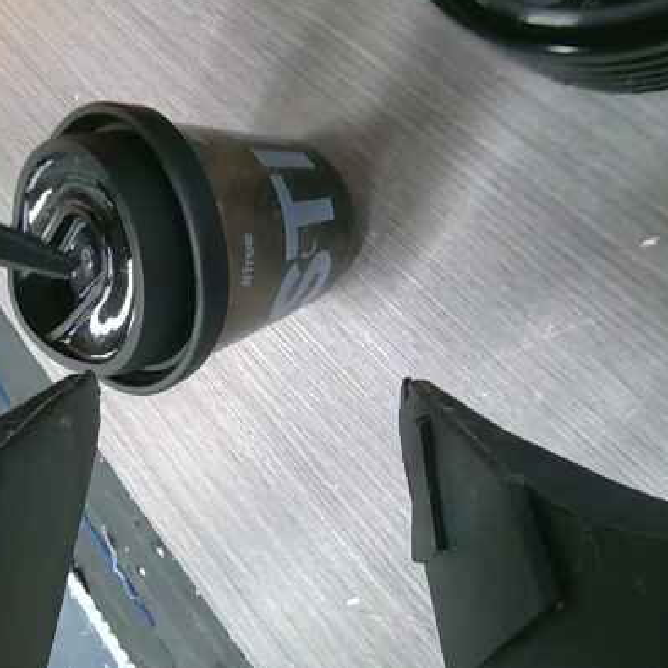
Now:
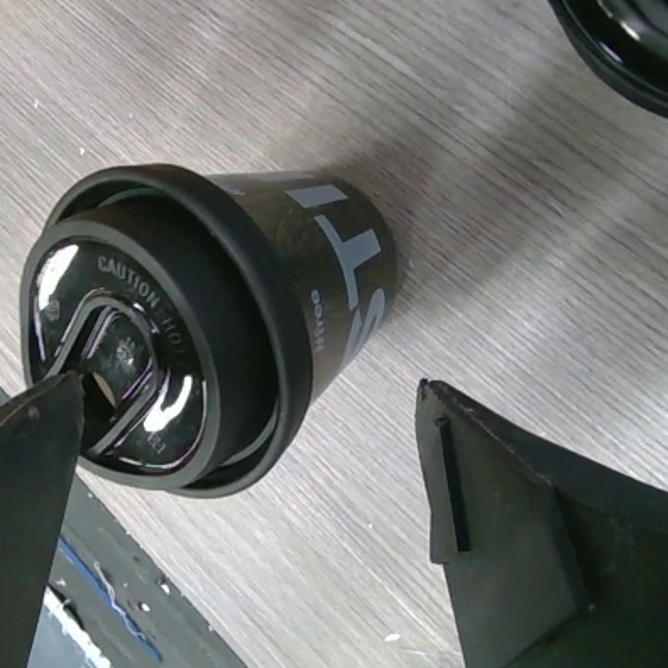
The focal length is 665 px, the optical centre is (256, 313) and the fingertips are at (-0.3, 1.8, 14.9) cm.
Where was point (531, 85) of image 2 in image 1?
[474, 70]
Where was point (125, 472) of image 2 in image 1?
[72, 358]
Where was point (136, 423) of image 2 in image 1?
[85, 317]
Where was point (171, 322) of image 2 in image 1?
[118, 235]
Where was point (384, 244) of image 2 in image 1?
[340, 212]
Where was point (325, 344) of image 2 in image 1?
[252, 281]
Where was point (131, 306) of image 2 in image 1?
[94, 219]
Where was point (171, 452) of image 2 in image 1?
[107, 345]
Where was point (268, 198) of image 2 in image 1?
[230, 152]
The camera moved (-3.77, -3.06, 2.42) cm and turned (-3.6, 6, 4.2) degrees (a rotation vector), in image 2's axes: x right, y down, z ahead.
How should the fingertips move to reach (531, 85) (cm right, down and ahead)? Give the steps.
In image 1: (474, 70)
Lens distortion: small
Corrected for the turn = (474, 70) rotated by (3.6, -6, -4.2) degrees = (384, 16)
Parallax in x = 384 - 531 = -147 px
Pixels from centre = 384 - 256 = 128 px
Depth = (focal length * move right - pixels from centre * move ahead) / parallax = (665 * (-3.77) - 128 * 2.42) / (-147) = (-2507.05 - 309.76) / (-147) = -2816.81 / (-147) = 19.2 cm
Right of the camera = (x - centre x) * depth / focal length = (531 - 256) * 19.2 / 665 = 7.9 cm
Down from the camera = (y - centre y) * depth / focal length = (85 - 313) * 19.2 / 665 = -6.6 cm
From the fingertips = (right, down, depth) - fingertips = (7.9, -6.6, 19.2) - (-0.3, 1.8, 14.9) = (8.2, -8.4, 4.3) cm
If I closed now, would that point be between the fingertips? no
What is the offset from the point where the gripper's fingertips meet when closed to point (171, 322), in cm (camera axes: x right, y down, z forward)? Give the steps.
In image 1: (118, 235)
Lens distortion: small
Corrected for the turn = (118, 235) rotated by (3.6, -6, -4.2) degrees = (35, 203)
Parallax in x = 35 - 171 = -136 px
Pixels from centre = 35 - 256 = -221 px
Depth = (focal length * move right - pixels from centre * move ahead) / parallax = (665 * (-3.77) - (-221) * 2.42) / (-136) = (-2507.05 - (-534.82)) / (-136) = -1972.23 / (-136) = 14.5 cm
Right of the camera = (x - centre x) * depth / focal length = (171 - 256) * 14.5 / 665 = -1.9 cm
Down from the camera = (y - centre y) * depth / focal length = (322 - 313) * 14.5 / 665 = 0.2 cm
From the fingertips = (right, down, depth) - fingertips = (-1.9, 0.2, 14.5) - (-0.3, 1.8, 14.9) = (-1.6, -1.6, -0.4) cm
If I closed now, would that point be between the fingertips? maybe
